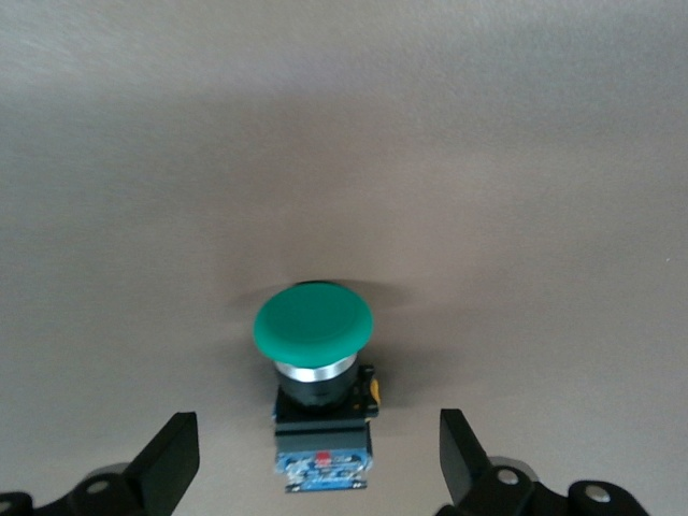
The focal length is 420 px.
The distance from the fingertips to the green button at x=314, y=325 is 2 in.
